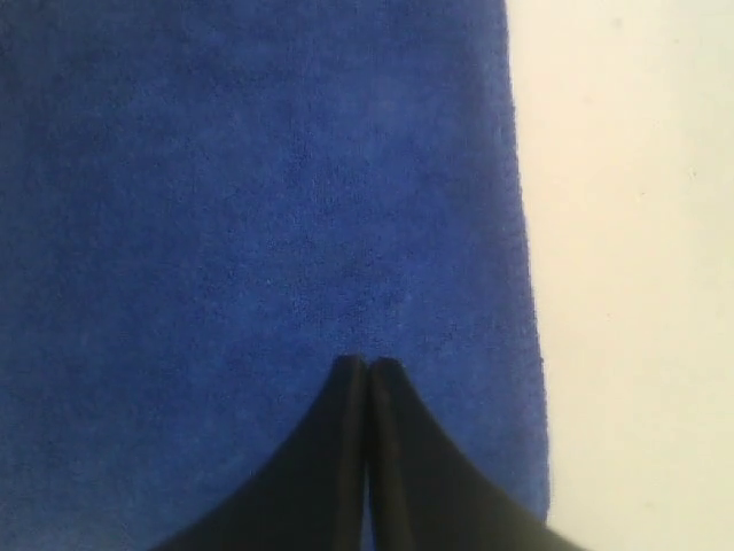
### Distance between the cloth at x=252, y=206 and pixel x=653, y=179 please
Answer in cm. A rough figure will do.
About 12cm.

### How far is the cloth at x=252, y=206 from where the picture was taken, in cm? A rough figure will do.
About 18cm.

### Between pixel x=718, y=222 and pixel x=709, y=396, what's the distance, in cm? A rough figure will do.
About 5cm.

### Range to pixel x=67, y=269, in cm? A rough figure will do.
About 18cm.

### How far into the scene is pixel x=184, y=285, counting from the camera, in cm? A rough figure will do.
About 18cm.

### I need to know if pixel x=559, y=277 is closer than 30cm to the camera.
Yes.

